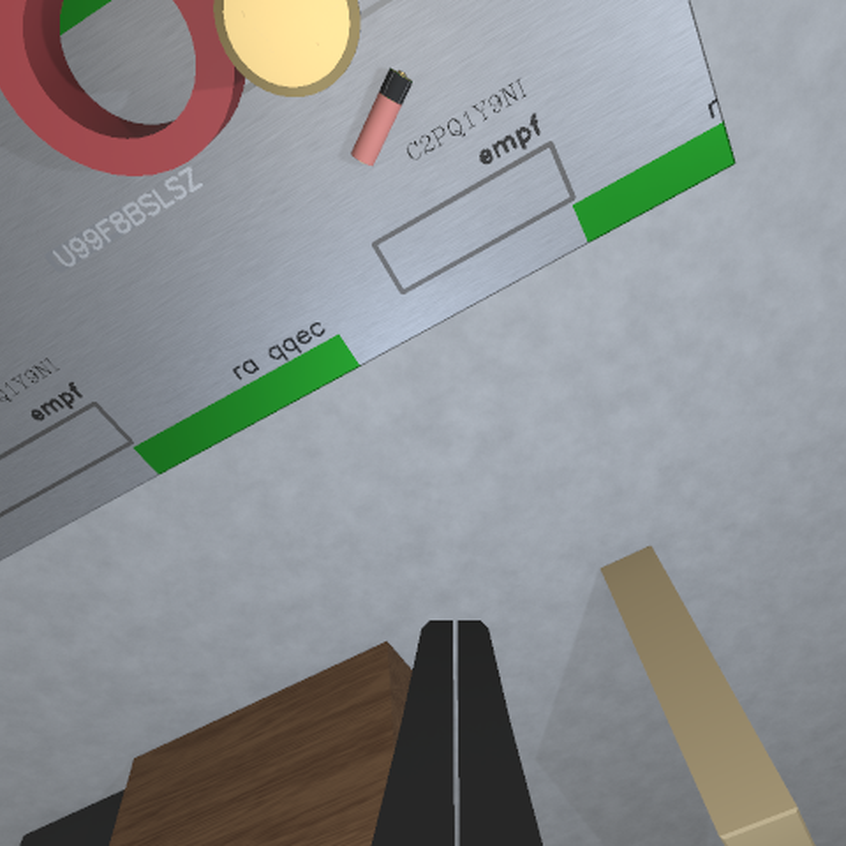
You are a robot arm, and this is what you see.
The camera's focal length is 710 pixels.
The can at pixel <289, 41> vs the battery at pixel <381, 117>, closer to tool tip?
Answer: It's the can.
Please say distance from gripper finger tip until the roll of tape at pixel <78, 117>. Roughly is fine.
Answer: Around 35 cm to the roll of tape at pixel <78, 117>.
How far into the scene is the spot at pixel <256, 108>, counting from the camera? Roughly is fine.
Answer: Approximately 39 cm.
Relative to the gripper, is the spot at pixel <256, 108> on the left? True or false?
Answer: True
